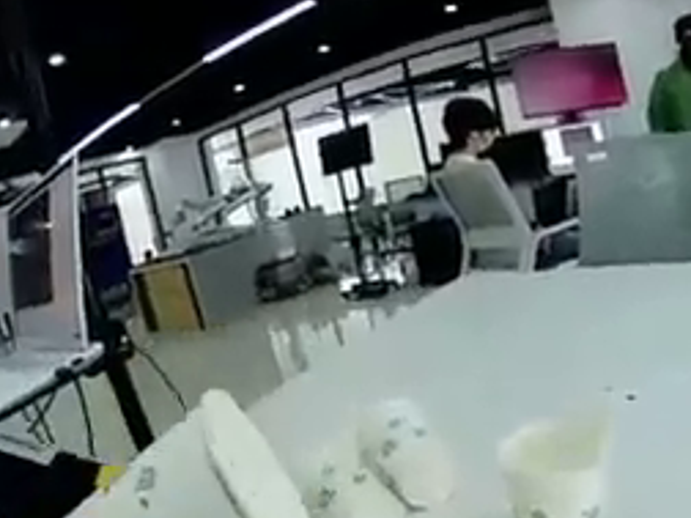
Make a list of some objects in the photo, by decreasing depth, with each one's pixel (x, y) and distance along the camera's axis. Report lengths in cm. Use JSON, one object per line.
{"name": "pink monitor screen", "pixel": [560, 80], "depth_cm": 274.7}
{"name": "gray office chair", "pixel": [494, 228], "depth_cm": 239.4}
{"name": "white paper cup", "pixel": [396, 439], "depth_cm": 47.3}

